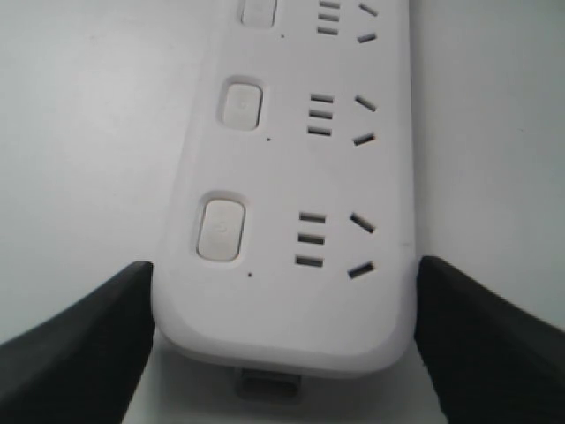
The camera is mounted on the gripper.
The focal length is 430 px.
Is the gap between the fingertips and the power strip at [285, 268] smaller than 3 cm?
Answer: yes
